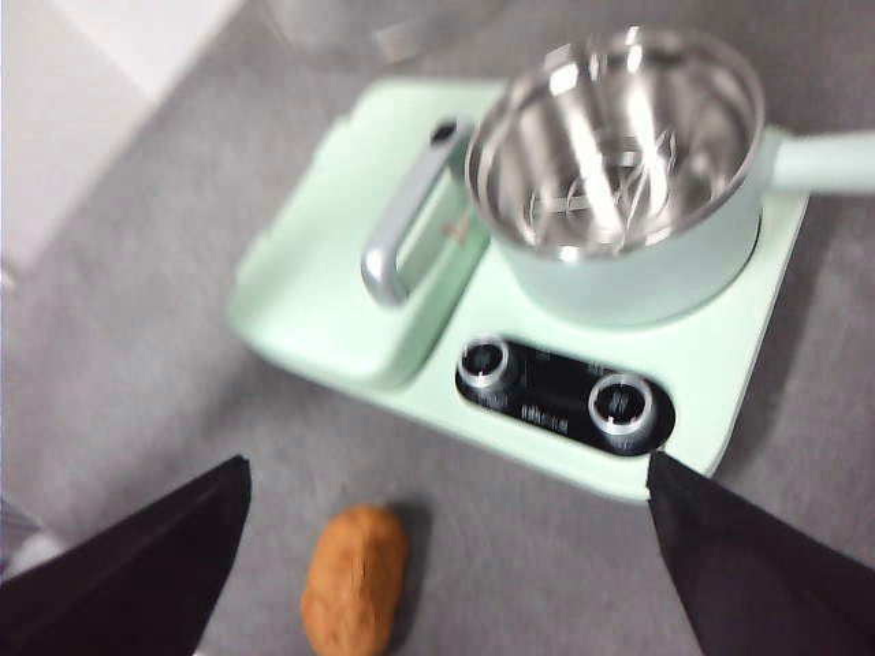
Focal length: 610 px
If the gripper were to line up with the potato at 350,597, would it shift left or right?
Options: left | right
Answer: left
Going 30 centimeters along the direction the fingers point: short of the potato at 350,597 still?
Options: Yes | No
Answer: No
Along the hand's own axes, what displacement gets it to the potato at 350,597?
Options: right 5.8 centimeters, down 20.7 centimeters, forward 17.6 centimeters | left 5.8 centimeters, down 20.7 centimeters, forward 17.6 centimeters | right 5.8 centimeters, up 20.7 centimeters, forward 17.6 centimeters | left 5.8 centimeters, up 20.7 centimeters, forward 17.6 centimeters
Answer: left 5.8 centimeters, down 20.7 centimeters, forward 17.6 centimeters
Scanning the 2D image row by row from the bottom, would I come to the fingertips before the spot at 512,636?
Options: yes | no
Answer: no
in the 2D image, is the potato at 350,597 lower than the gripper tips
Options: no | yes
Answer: yes
